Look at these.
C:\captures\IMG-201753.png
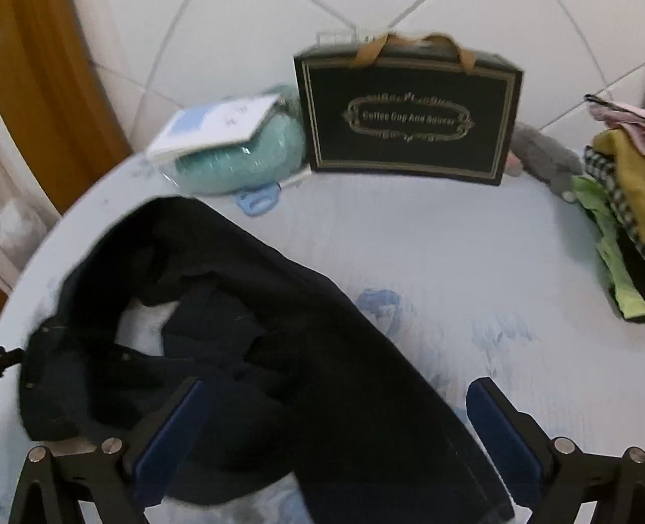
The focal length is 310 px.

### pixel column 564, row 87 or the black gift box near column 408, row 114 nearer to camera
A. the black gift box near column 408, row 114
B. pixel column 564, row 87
A

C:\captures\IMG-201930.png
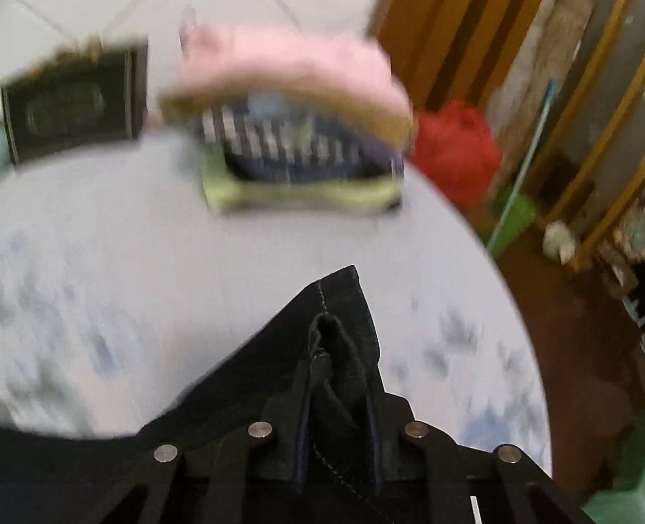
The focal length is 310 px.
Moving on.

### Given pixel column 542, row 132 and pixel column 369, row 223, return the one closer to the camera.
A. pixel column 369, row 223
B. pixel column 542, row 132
A

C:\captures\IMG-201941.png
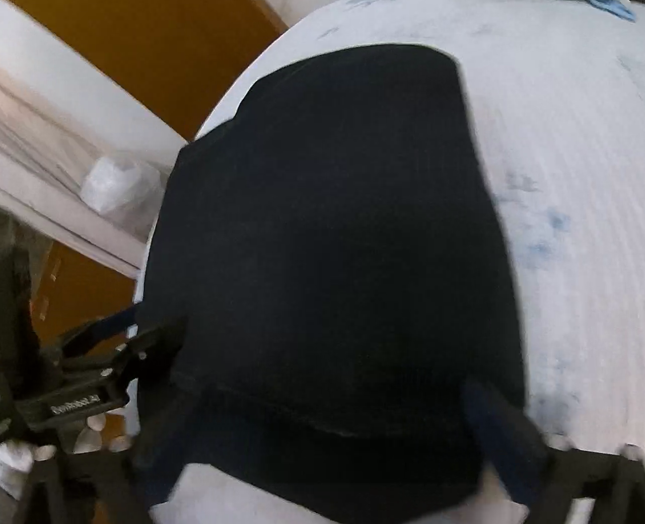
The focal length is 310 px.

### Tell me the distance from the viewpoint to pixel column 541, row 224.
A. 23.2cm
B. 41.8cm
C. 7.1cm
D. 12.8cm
D

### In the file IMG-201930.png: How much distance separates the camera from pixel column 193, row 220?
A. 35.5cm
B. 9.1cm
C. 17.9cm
A

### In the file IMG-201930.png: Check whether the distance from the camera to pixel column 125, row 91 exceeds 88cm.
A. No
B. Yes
A

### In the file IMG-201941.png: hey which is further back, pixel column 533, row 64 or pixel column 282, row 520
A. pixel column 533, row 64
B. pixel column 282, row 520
A

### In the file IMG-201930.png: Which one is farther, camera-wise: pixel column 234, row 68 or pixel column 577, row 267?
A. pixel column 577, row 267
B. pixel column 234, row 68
A

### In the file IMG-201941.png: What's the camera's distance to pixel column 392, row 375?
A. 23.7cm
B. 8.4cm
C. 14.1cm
C

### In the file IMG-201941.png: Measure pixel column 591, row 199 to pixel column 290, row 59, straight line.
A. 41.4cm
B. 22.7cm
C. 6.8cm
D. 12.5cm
A

